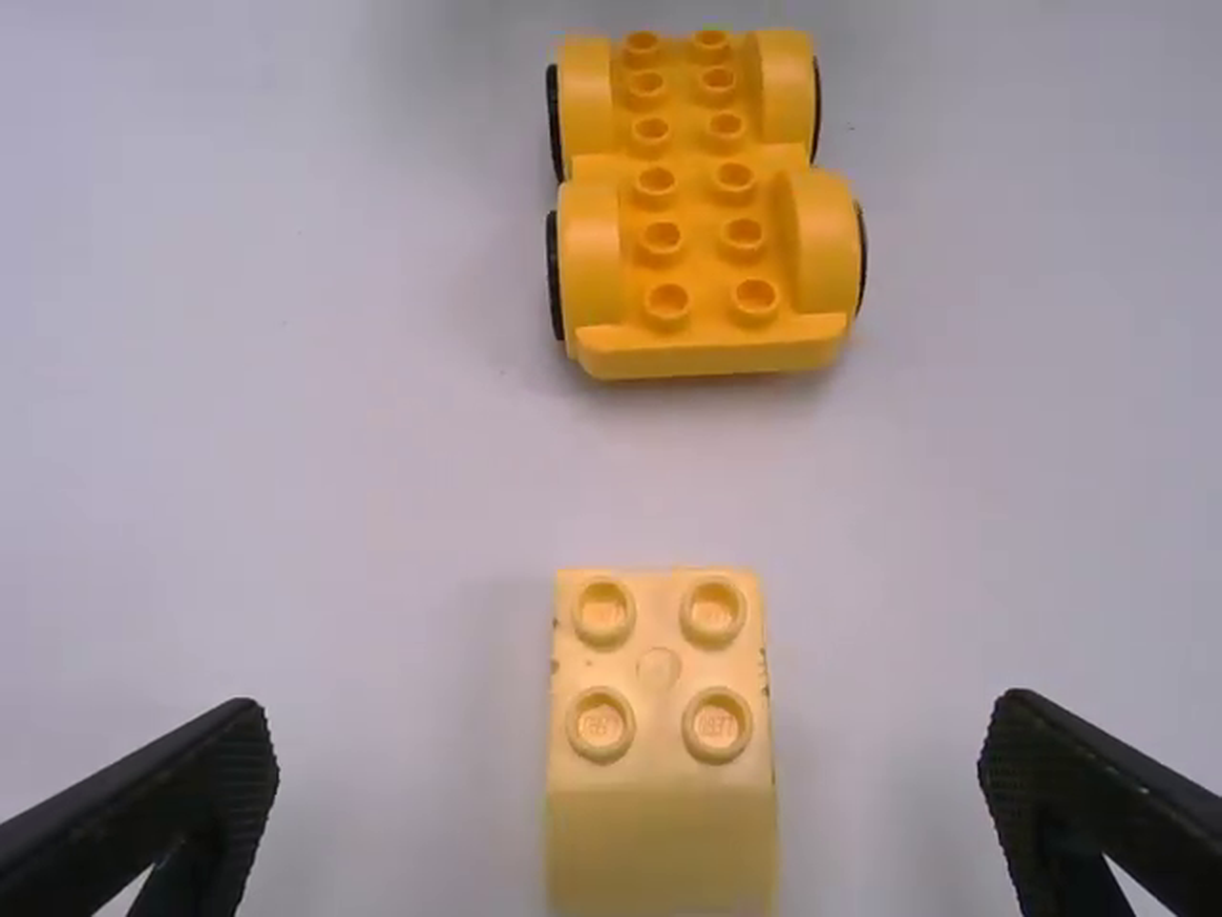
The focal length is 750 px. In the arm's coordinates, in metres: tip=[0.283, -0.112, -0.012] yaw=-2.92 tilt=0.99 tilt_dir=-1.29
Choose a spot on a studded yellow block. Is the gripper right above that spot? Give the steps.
Studded yellow block: at (659, 746)
Spot straight below the gripper: (635, 745)
Gap right in the picture ≈ 0.003 m
Gap up in the picture ≈ 0.000 m
Picture right, in the arm's axes = (cos(yaw), sin(yaw)) = (cos(-2.92), sin(-2.92)) = (-0.976, -0.220)
Picture up, in the arm's axes = (-sin(yaw), cos(yaw)) = (0.220, -0.976)
Move = gap right × picture right + gap up × picture up = 0.003 × (-0.976, -0.220) + 0.000 × (0.220, -0.976) = (-0.003, -0.001) m
Goal = tip + move = (0.283, -0.112) + (-0.003, -0.001) = (0.280, -0.113) m
Length of the move = √((-0.003)² + (-0.001)²) = 0.003 m
Lined up (within 0.02 m)? 0.003 < 0.02, so yes
